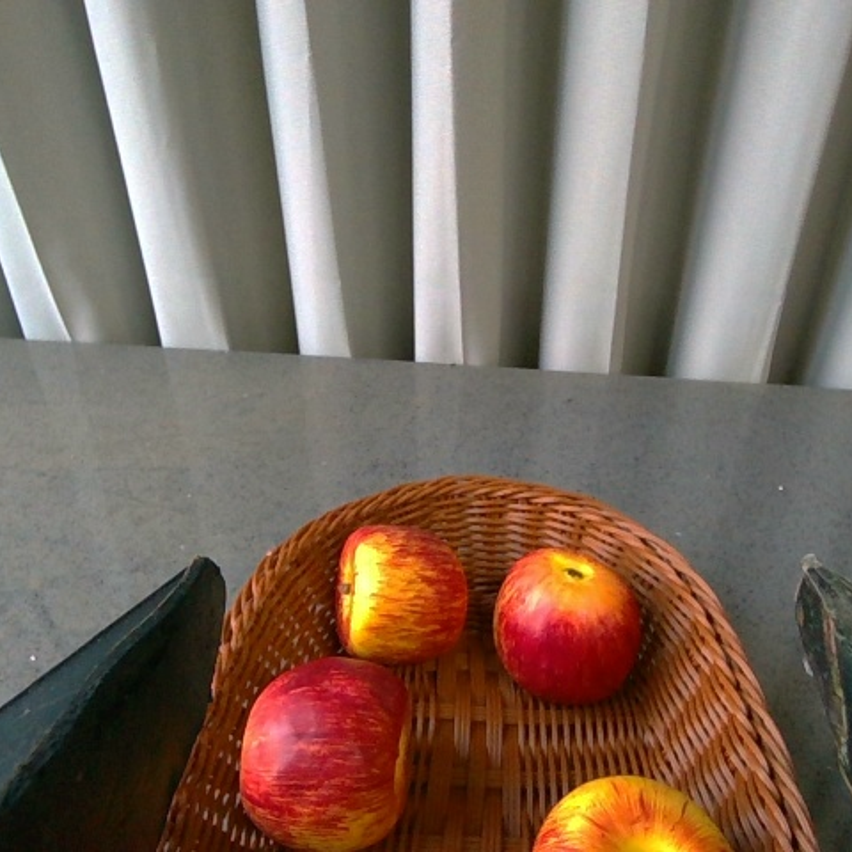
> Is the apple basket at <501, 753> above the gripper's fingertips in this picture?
No.
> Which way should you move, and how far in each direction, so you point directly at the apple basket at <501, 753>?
Shift 0.02 m to the right and 0.22 m down.
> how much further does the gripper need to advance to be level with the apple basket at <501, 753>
Around 0.13 m to go.
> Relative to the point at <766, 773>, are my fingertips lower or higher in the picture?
In the picture, the fingertips appear higher than the point at <766, 773>.
